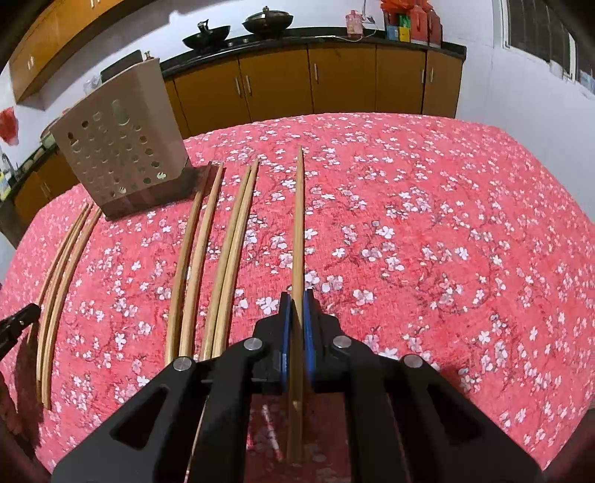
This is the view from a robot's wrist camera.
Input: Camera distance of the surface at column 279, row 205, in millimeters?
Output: 189mm
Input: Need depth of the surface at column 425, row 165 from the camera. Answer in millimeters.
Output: 217mm
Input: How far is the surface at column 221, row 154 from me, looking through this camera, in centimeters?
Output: 26.6cm
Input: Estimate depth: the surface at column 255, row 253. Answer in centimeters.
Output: 15.8cm
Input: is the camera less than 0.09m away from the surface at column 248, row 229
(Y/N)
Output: N
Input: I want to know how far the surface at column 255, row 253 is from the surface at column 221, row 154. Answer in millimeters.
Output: 173mm
